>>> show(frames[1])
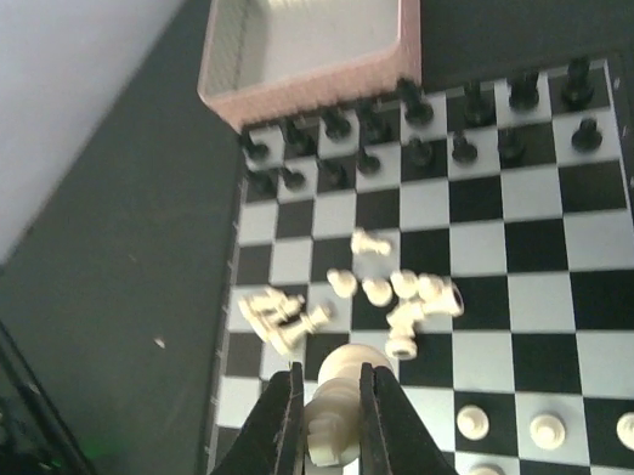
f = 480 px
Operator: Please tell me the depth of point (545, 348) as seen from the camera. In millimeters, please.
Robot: 248
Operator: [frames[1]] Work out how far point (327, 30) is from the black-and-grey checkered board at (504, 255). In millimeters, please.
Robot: 253
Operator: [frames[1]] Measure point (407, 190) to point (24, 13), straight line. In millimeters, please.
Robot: 450
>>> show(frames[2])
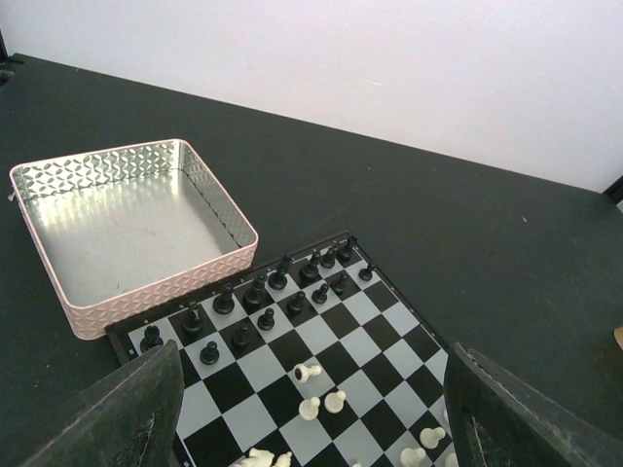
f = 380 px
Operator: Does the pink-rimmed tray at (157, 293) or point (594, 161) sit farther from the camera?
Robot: point (594, 161)
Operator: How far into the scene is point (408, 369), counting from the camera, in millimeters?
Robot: 366
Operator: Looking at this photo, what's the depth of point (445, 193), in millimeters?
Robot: 628
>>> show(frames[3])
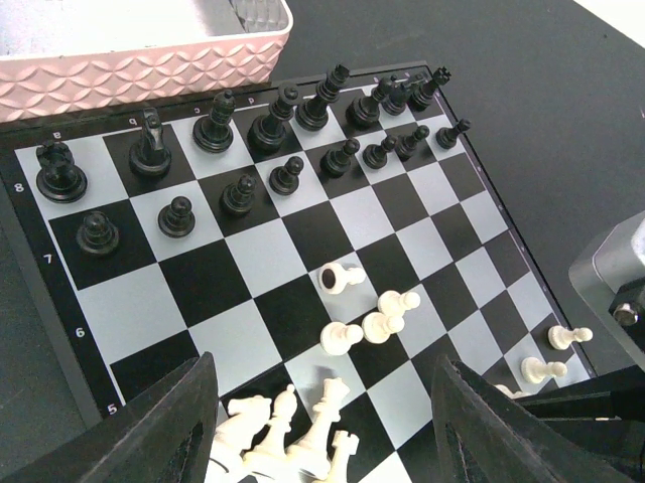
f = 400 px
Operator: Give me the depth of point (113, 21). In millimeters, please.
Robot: 209
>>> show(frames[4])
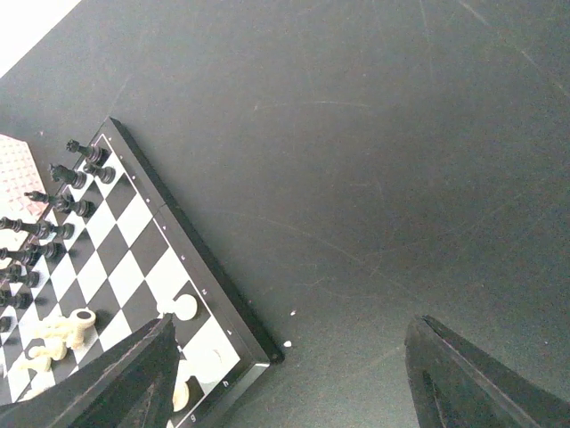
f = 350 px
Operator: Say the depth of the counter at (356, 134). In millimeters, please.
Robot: 208
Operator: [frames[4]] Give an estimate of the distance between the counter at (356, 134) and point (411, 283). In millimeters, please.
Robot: 91
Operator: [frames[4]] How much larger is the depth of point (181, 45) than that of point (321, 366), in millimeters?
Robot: 137
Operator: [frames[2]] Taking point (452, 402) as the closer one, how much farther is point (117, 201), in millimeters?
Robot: 316
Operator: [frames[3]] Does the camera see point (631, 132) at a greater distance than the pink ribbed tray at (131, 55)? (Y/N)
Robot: Y
